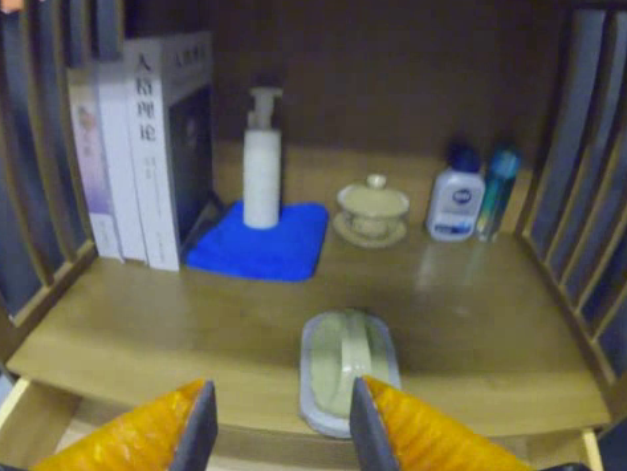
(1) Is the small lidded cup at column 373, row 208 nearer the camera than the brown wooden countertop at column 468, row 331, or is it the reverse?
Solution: brown wooden countertop
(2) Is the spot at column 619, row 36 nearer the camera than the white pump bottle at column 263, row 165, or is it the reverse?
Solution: spot at column 619, row 36
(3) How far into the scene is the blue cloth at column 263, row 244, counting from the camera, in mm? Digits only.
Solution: 481
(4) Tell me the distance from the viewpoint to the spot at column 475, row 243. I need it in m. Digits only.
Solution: 0.527
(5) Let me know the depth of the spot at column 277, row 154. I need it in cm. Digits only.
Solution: 48.3
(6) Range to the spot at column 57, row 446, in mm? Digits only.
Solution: 319
